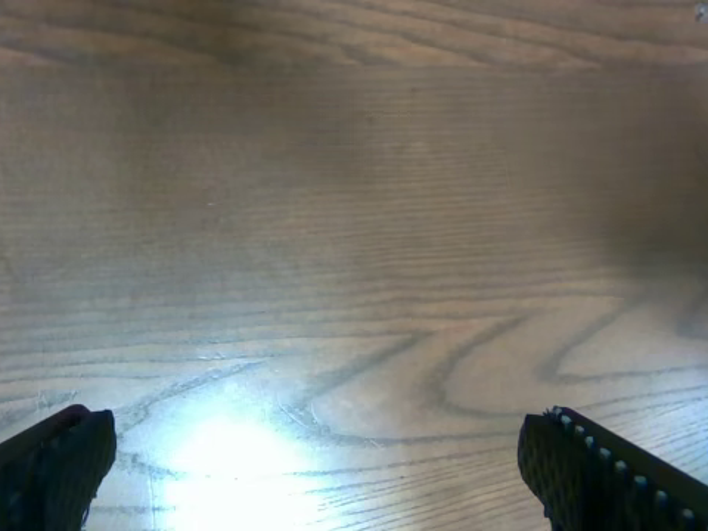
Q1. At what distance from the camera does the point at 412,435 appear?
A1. ~328 millimetres.

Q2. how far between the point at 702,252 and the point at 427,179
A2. ~262 millimetres.

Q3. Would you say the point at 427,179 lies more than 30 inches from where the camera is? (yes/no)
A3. No.

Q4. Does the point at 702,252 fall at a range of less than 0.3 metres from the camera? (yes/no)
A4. No.

